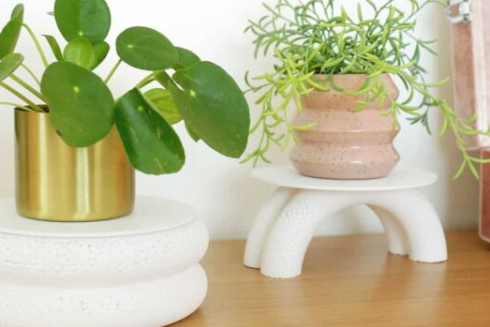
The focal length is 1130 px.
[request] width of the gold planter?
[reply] That'd be about 89 mm.
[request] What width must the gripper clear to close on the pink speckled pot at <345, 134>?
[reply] 101 mm or so.
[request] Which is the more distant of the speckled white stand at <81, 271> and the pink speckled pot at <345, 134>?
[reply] Looks like the pink speckled pot.
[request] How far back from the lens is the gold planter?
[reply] About 900 mm from the camera.
